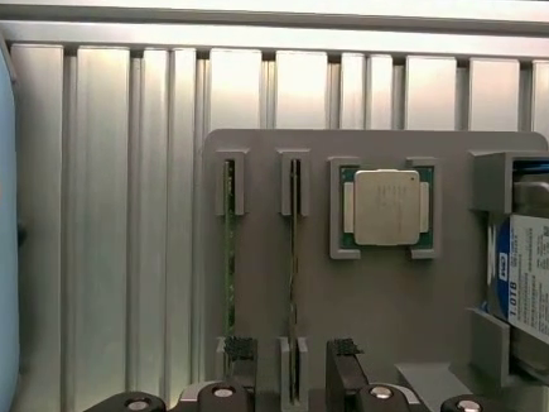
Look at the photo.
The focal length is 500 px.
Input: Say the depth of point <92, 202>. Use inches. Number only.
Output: 11.8
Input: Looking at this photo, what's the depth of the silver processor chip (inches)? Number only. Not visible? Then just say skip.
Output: 11.2
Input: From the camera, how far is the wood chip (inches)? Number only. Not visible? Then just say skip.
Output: skip
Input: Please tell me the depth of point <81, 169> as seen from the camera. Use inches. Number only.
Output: 11.8
